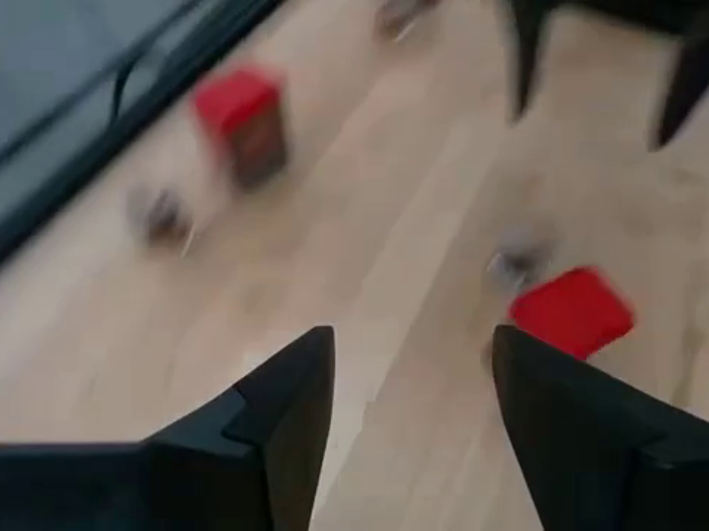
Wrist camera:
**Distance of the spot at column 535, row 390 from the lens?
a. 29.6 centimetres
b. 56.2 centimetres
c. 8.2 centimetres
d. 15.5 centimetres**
c.

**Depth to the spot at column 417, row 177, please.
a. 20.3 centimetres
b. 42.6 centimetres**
b.

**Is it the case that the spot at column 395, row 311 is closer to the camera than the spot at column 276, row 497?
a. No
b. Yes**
a.

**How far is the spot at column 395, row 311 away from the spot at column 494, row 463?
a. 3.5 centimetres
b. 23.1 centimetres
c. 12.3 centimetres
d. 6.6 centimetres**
c.

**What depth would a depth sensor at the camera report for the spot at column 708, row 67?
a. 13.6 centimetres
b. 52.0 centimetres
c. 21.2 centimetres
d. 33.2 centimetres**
c.

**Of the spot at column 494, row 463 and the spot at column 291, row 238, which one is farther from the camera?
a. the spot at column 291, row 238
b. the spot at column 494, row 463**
a.

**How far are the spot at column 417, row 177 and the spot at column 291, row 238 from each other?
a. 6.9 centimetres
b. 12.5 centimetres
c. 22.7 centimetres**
b.

